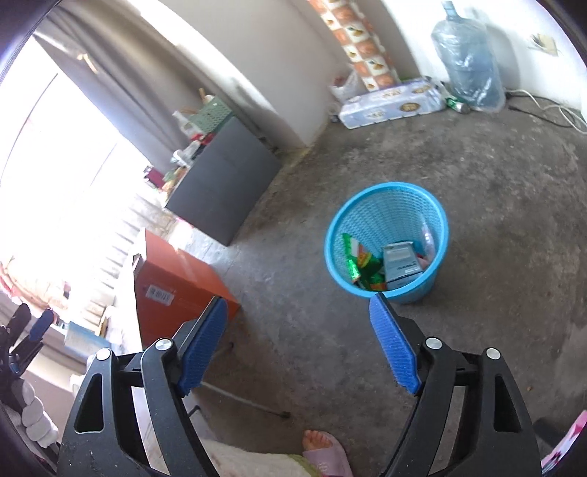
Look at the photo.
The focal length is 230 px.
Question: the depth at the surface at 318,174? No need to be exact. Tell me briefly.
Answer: The distance between the lens and the surface at 318,174 is 0.98 m.

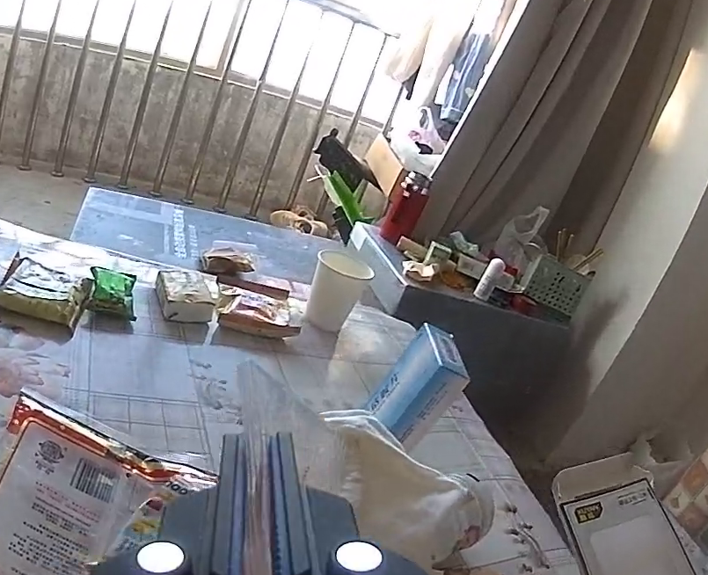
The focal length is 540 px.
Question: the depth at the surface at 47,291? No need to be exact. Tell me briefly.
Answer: The distance between the lens and the surface at 47,291 is 0.48 m.

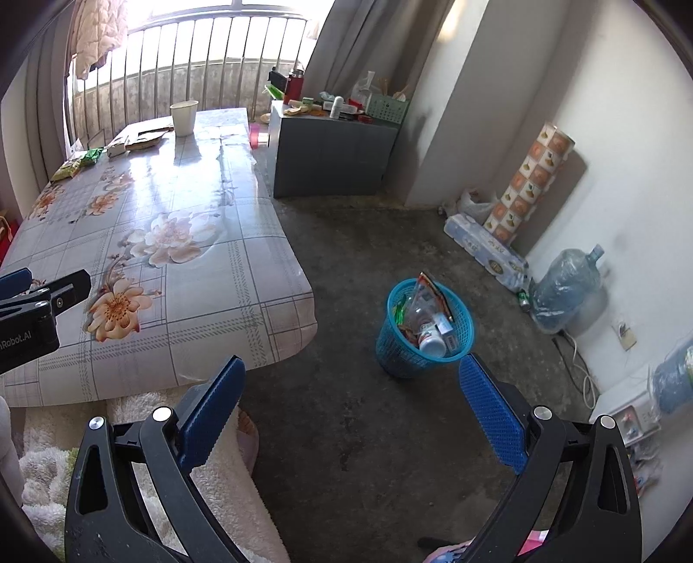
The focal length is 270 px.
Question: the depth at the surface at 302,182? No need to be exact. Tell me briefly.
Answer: The distance between the lens and the surface at 302,182 is 1.15 m.

